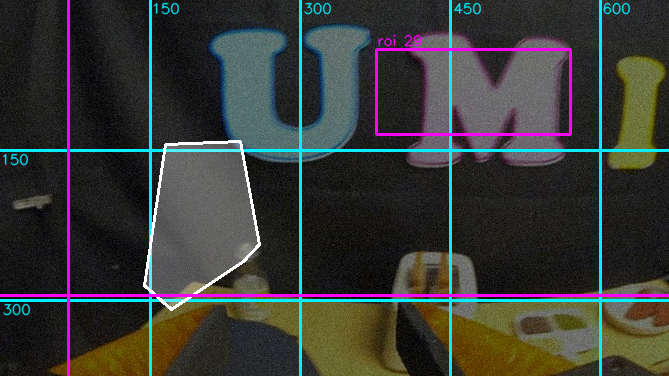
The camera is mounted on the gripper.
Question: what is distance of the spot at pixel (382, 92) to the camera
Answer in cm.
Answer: The z-distance from the camera to the spot at pixel (382, 92) is 73.6 centimetres.

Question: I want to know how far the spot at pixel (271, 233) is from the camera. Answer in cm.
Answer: The spot at pixel (271, 233) lies at roughly 82.6 centimetres from the camera.

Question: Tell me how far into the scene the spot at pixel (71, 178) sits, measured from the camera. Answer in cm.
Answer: The depth at the spot at pixel (71, 178) is 80.7 centimetres.

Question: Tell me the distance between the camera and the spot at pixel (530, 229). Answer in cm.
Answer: Measured from the camera, the spot at pixel (530, 229) is 77.3 centimetres away.

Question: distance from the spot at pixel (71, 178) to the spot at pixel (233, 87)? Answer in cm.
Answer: The spot at pixel (71, 178) and the spot at pixel (233, 87) sit about 50.2 centimetres from each other.

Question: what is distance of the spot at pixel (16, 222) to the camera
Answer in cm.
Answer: The distance from the camera to the spot at pixel (16, 222) is 70.6 centimetres.

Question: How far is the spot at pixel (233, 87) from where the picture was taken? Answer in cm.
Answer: From the lens, the spot at pixel (233, 87) is about 76.8 centimetres away.

